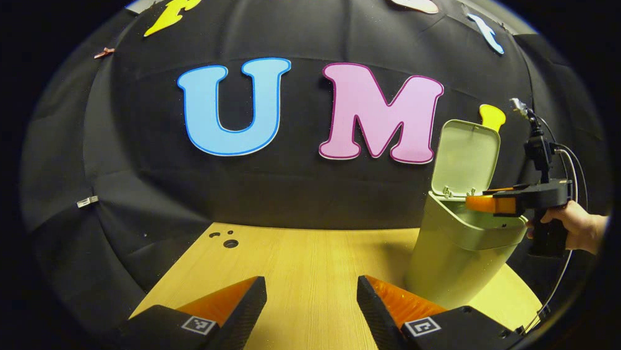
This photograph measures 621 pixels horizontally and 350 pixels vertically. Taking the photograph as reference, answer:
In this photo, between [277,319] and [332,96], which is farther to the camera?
[332,96]

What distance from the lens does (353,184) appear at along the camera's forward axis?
1.912 ft

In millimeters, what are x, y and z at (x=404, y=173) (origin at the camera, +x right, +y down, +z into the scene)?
(289, -11, 564)

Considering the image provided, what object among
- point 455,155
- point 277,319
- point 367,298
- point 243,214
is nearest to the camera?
point 367,298

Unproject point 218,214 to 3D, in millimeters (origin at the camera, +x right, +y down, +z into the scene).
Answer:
(-330, 154, 637)

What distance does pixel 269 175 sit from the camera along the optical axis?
567 mm

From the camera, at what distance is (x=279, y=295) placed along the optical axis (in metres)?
0.385

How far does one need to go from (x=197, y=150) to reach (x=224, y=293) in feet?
1.763

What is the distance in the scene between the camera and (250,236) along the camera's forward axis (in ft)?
2.102

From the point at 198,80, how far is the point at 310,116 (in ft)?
1.151

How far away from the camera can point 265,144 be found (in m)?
0.523

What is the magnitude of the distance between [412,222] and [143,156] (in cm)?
100.9

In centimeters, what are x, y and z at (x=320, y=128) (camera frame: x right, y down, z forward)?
(2.5, -14.0, 51.3)

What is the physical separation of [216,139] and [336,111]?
0.340 m

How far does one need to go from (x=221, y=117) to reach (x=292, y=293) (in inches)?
21.73

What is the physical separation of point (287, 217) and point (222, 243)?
0.805 ft

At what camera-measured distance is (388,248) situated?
1.888 feet

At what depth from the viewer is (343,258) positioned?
53.2cm

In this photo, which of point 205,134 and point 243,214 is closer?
point 205,134

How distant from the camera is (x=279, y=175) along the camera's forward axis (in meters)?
0.567

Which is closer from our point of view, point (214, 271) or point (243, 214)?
point (214, 271)

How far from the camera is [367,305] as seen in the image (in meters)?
0.104

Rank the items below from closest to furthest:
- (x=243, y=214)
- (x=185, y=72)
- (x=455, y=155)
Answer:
(x=455, y=155), (x=185, y=72), (x=243, y=214)
